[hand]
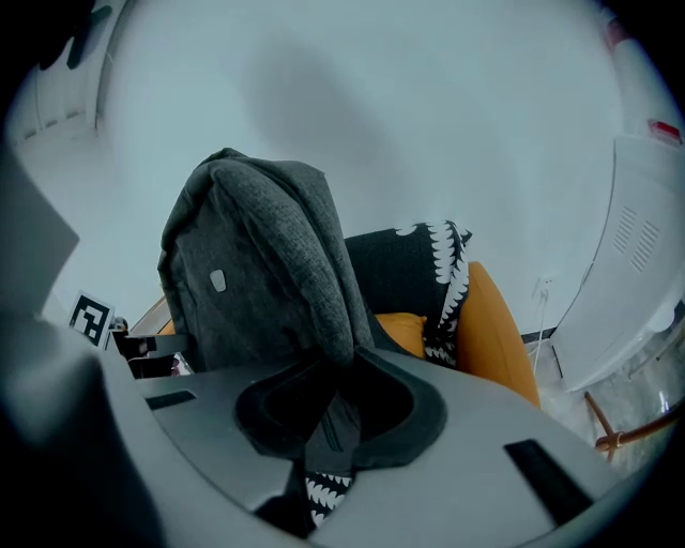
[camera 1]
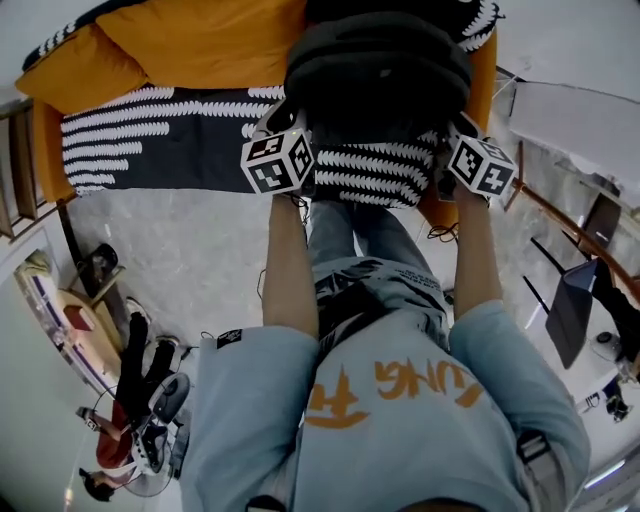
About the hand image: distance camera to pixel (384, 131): 24.1 cm
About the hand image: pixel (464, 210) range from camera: 28.8 cm
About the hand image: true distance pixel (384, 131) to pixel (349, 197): 15.5 cm
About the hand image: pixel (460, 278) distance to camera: 28.9 cm
